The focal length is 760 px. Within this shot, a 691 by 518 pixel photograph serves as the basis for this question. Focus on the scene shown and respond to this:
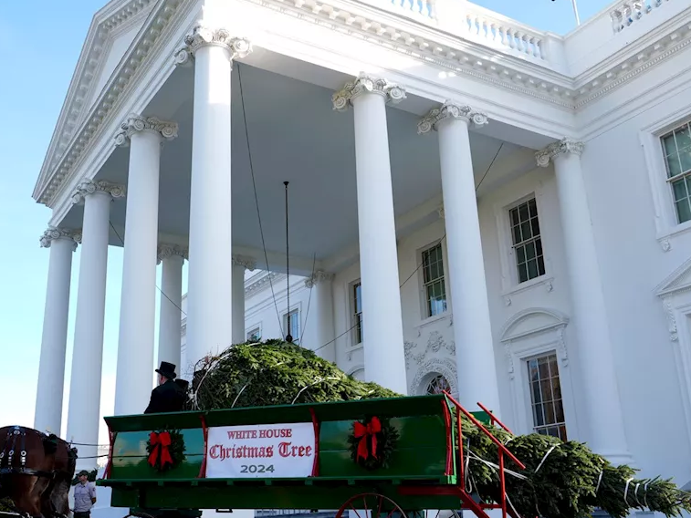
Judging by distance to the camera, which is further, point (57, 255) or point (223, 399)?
point (57, 255)

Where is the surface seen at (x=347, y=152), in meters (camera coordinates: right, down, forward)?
(0.02, -2.63, 18.77)

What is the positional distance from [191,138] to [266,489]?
12.6m

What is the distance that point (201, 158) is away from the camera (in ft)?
41.4

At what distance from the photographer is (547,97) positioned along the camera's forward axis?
17.6 metres

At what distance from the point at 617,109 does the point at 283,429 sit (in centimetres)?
1309

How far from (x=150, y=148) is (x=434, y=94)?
5.98 m

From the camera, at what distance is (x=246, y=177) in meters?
19.7

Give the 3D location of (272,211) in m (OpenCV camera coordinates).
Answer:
(-2.13, -1.39, 21.72)

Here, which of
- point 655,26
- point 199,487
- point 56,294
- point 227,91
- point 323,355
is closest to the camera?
point 199,487

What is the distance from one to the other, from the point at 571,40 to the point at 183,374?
1423cm

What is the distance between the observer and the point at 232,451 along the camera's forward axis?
275 inches

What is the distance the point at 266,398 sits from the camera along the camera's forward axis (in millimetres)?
7206

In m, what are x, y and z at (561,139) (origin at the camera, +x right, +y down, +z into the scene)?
(4.86, -2.72, 17.56)

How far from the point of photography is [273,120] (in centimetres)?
1710

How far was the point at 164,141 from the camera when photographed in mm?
17134

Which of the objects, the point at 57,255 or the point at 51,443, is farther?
the point at 57,255

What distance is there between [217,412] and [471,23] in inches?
500

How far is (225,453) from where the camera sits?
700 cm

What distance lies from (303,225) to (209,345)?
1151 centimetres

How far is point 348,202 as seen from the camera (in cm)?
2146

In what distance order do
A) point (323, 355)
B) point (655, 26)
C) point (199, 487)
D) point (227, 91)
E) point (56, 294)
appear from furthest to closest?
point (323, 355), point (56, 294), point (655, 26), point (227, 91), point (199, 487)

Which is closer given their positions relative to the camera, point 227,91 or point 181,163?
point 227,91
